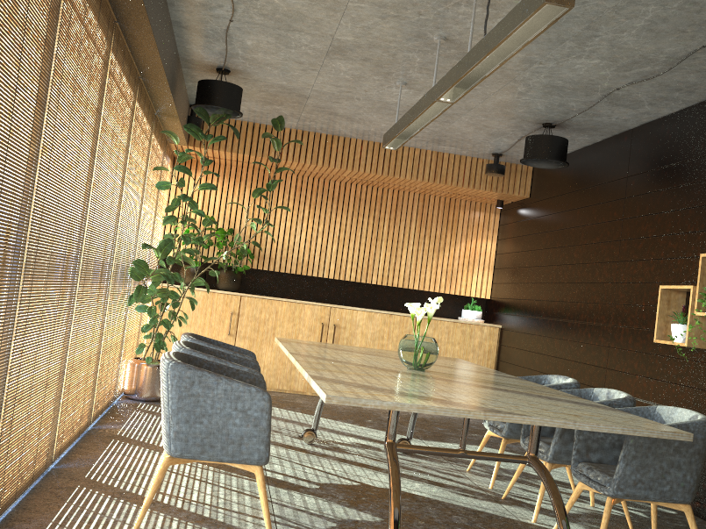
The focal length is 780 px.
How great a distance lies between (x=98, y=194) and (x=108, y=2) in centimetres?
135

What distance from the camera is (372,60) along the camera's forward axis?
6906 mm

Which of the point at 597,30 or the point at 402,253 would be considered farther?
the point at 402,253

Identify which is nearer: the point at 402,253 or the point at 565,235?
the point at 565,235

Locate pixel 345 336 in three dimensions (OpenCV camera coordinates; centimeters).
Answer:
(-11, 99, 1075)

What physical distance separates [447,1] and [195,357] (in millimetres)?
2949

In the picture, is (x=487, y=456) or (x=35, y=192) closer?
(x=35, y=192)

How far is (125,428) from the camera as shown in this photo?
6840 millimetres

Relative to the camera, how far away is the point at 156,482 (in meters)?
4.18

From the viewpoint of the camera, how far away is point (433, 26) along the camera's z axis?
5885mm

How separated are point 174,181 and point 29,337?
712 cm

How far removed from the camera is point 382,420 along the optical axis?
30.2 ft

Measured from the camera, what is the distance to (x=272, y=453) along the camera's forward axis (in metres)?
6.58

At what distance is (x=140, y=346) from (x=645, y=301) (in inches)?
205

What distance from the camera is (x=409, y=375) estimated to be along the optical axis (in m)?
5.01

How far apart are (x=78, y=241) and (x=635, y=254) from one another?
17.2 ft

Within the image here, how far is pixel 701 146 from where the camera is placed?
22.3 ft

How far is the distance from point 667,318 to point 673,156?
158cm

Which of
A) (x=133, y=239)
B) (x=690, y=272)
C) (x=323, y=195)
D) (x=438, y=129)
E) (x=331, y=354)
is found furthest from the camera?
(x=323, y=195)

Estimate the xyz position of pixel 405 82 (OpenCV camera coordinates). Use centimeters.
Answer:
(50, -174, 743)

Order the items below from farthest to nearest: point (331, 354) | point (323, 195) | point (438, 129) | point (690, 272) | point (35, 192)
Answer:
1. point (323, 195)
2. point (438, 129)
3. point (690, 272)
4. point (331, 354)
5. point (35, 192)

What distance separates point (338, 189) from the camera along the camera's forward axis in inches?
449

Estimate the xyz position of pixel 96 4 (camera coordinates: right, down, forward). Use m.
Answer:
(-1.55, -1.56, 4.68)
